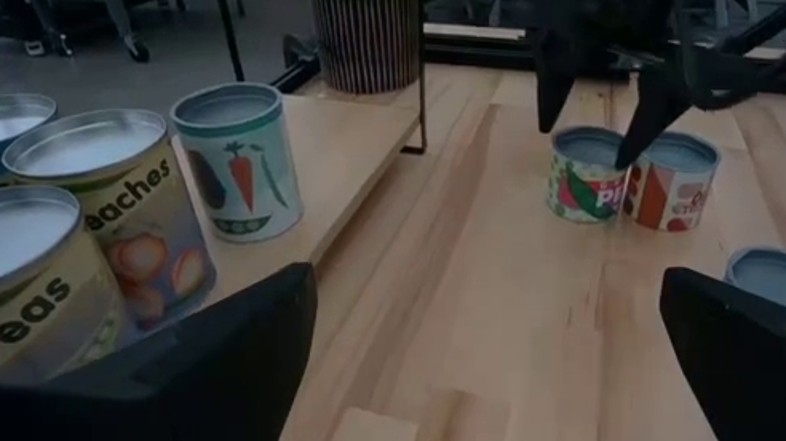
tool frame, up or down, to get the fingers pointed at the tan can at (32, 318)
Down.
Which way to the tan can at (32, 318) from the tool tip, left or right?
Left.
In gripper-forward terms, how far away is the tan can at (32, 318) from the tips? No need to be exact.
~56 mm.
